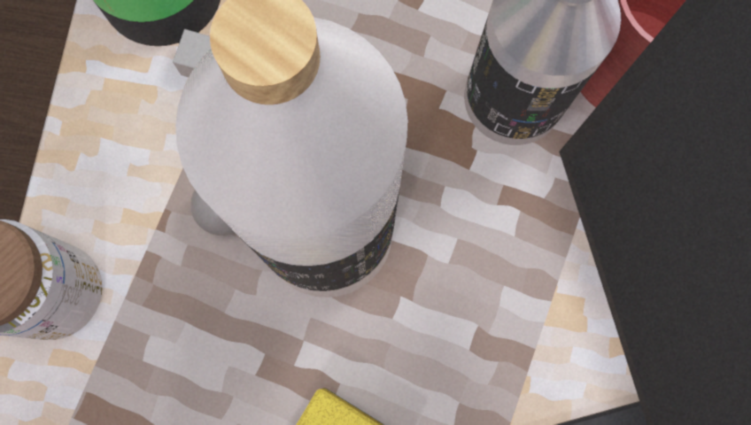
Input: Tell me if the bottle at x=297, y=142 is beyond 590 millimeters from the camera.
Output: No
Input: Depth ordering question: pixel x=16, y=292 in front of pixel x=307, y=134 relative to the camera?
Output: No
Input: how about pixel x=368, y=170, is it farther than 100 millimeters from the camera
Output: Yes
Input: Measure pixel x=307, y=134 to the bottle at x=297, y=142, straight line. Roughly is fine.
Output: About 5 millimeters
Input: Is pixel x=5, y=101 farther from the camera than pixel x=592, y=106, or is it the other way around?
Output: Pixel x=5, y=101
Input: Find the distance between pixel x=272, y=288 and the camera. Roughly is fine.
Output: About 516 millimeters
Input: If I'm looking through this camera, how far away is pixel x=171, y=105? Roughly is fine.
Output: About 543 millimeters
